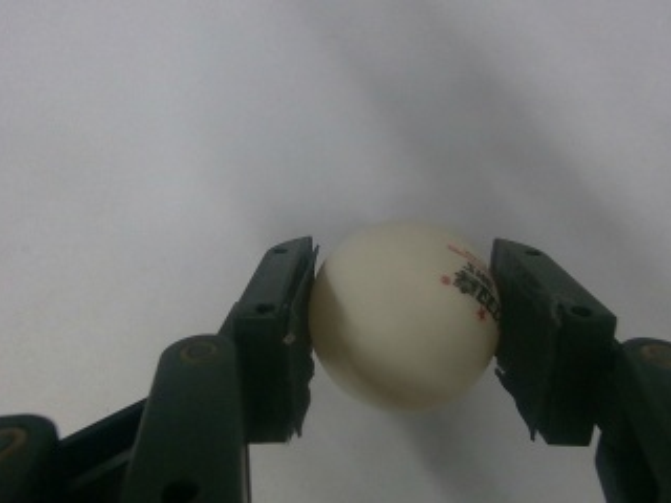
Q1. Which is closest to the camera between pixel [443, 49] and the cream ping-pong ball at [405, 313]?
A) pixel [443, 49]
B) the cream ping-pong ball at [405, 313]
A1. B

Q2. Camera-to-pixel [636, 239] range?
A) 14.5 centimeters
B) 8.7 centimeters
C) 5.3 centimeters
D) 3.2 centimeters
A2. A

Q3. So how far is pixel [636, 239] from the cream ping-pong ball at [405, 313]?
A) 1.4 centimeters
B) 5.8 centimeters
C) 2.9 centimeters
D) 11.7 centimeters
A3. D

